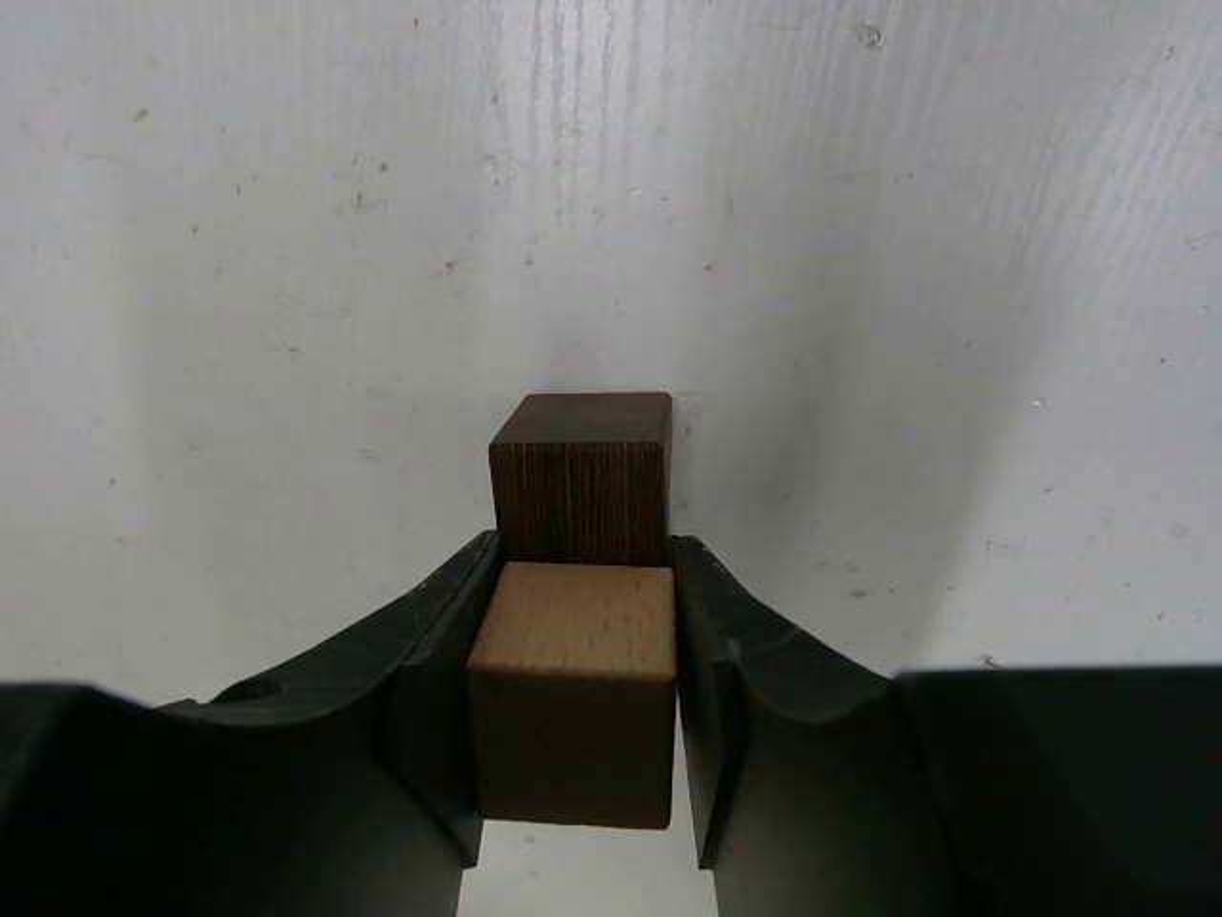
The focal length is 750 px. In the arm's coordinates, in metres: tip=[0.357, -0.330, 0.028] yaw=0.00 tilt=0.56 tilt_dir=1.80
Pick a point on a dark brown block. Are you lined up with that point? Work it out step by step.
Dark brown block: at (581, 478)
Going straight down, the gripper lands at: (587, 550)
Offset right in the image ≈ 0.004 m
Offset up in the image ≈ 0.023 m
Image right, in the arm's axes = (cos(yaw), sin(yaw)) = (cos(0.00), sin(0.00)) = (1.000, 0.000)
Image up, in the arm's axes = (-sin(yaw), cos(yaw)) = (0.000, 1.000)
Move = offset right * image right + offset up * image up = 0.004 * (1.000, 0.000) + 0.023 * (0.000, 1.000) = (0.004, 0.023) m
Goal = tip + move = (0.357, -0.330) + (0.004, 0.023) = (0.361, -0.307) m
Distance to move = sqrt(0.004^2 + 0.023^2) = 0.023 m
Lined up (within 0.02 m)? 0.023 >= 0.02, so no
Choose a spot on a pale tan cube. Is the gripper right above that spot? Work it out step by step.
Pale tan cube: at (573, 692)
Going straight down, the gripper lands at: (587, 550)
Offset right in the image ≈ 0.007 m
Offset up in the image ≈ 0.002 m
Image right, in the arm's axes = (cos(yaw), sin(yaw)) = (cos(0.00), sin(0.00)) = (1.000, 0.000)
Image up, in the arm's axes = (-sin(yaw), cos(yaw)) = (0.000, 1.000)
Move = offset right * image right + offset up * image up = 0.007 * (1.000, 0.000) + 0.002 * (0.000, 1.000) = (0.007, 0.002) m
Goal = tip + move = (0.357, -0.330) + (0.007, 0.002) = (0.364, -0.328) m
Distance to move = sqrt(0.007^2 + 0.002^2) = 0.007 m
Lined up (within 0.02 m)? 0.007 < 0.02, so yes
